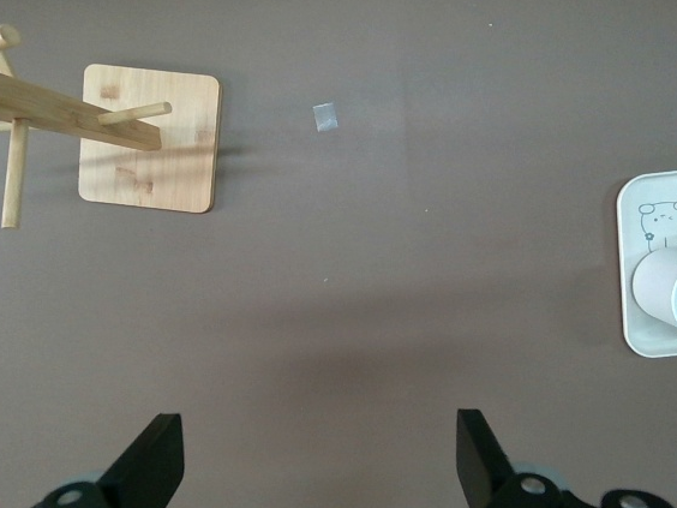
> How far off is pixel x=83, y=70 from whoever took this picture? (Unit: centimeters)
55.7
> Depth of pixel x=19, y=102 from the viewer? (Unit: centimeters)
32.5
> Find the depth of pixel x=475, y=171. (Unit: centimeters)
54.2
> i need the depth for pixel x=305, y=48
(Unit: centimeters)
53.9
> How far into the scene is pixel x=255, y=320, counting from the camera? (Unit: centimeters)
57.8
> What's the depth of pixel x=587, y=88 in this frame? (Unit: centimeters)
52.3
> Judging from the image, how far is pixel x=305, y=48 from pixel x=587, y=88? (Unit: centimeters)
33.1
